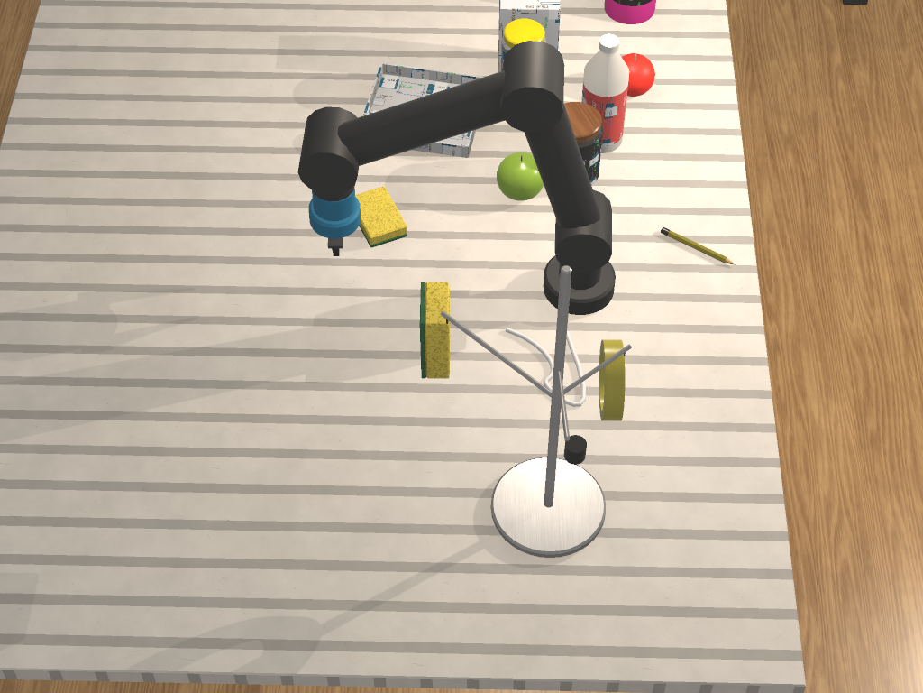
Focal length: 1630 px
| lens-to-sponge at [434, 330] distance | 2.00 m |
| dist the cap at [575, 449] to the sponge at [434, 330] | 0.29 m |
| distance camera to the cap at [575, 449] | 1.81 m |
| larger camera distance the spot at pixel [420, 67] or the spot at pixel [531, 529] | the spot at pixel [420, 67] |
